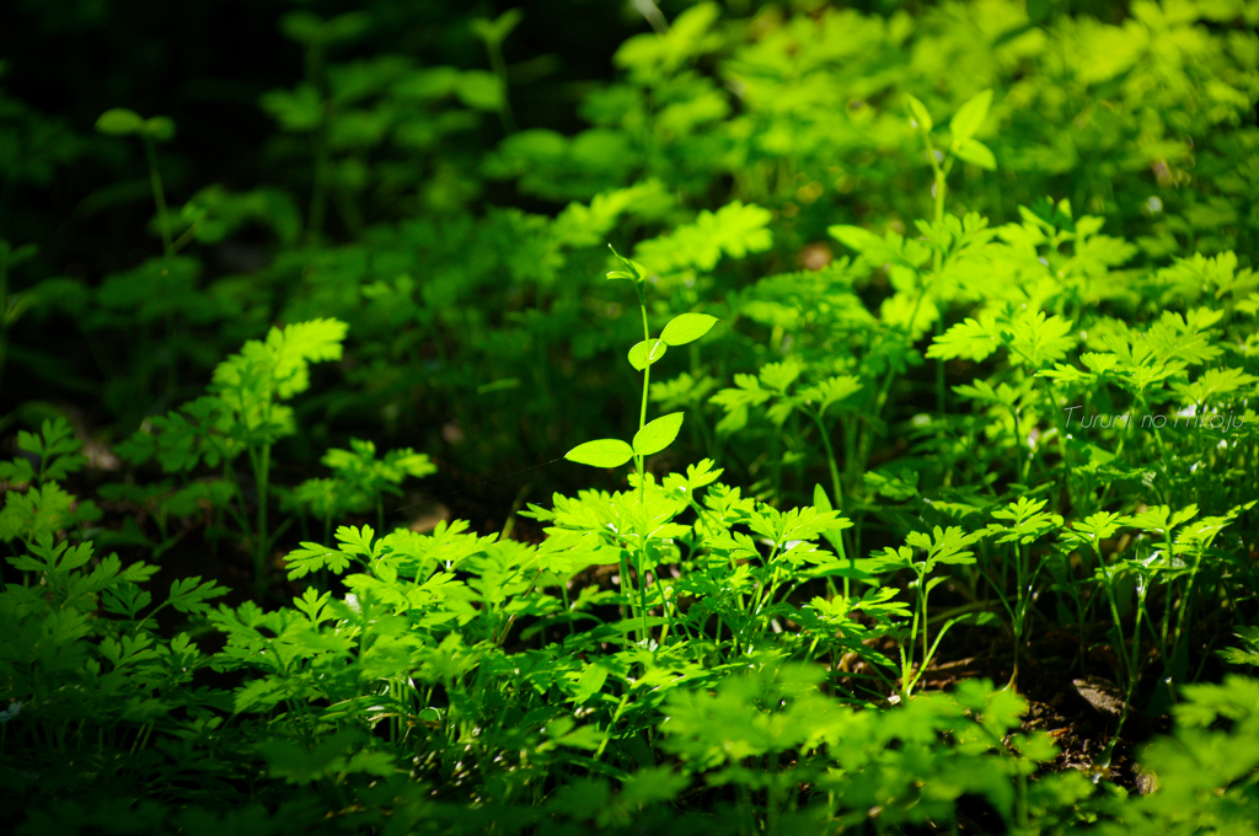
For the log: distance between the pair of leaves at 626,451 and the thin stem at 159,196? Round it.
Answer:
53 cm
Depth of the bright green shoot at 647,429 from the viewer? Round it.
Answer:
52 cm
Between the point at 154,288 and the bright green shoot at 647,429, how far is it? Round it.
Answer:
54 cm
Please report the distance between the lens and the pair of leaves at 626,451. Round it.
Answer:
52 cm
